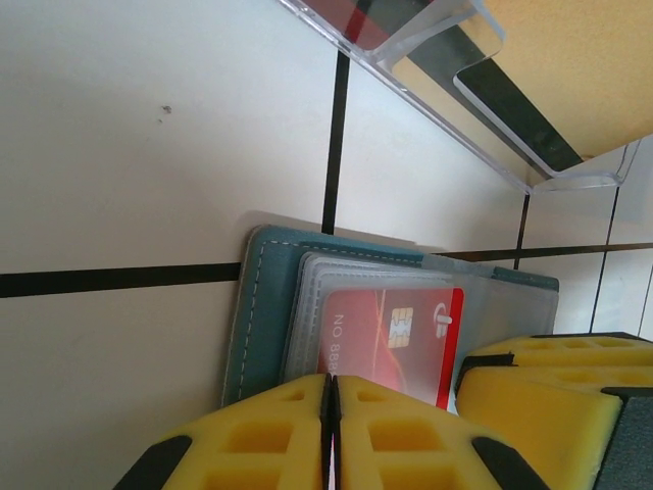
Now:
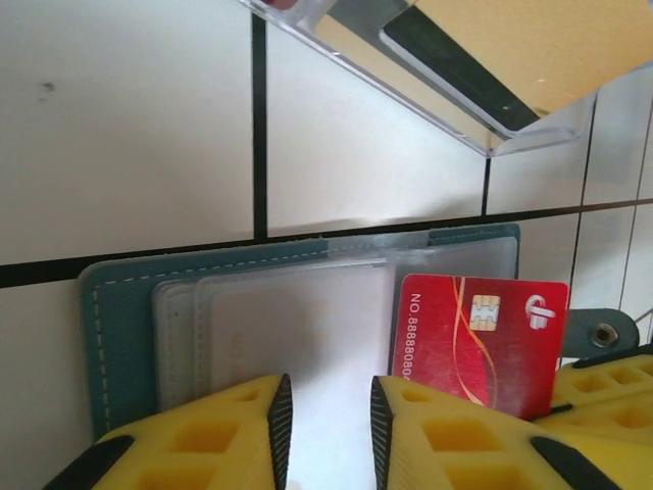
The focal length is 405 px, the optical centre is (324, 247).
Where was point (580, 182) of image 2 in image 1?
[607, 222]
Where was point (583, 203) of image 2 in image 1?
[608, 243]
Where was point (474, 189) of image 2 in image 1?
[513, 223]
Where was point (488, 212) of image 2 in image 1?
[523, 246]
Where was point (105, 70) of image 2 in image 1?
[213, 97]
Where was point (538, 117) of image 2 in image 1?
[581, 160]
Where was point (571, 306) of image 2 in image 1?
hidden
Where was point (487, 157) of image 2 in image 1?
[526, 194]
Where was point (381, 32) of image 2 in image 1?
[454, 77]
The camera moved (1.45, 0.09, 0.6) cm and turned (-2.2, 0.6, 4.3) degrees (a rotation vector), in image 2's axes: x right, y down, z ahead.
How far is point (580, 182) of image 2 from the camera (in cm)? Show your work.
In image 1: (607, 222)
Lens distortion: small
Corrected for the turn = (607, 222) rotated by (2.2, -0.6, -4.3) degrees = (599, 186)
Parallax in x = 599 - 580 = 19 px
Pixels from centre = 599 - 324 = 275 px
Depth = (focal length · move right - pixels from centre · move ahead) / parallax = (405 · 1.45 - 275 · 0.6) / 19 = (587.25 - 165) / 19 = 422.25 / 19 = 22.2 cm
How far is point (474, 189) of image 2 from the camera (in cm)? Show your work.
In image 1: (513, 223)
Lens distortion: small
Corrected for the turn = (513, 223) rotated by (2.2, -0.6, -4.3) degrees = (506, 194)
Parallax in x = 506 - 474 = 32 px
Pixels from centre = 506 - 324 = 182 px
Depth = (focal length · move right - pixels from centre · move ahead) / parallax = (405 · 1.45 - 182 · 0.6) / 32 = (587.25 - 109.2) / 32 = 478.05 / 32 = 14.9 cm
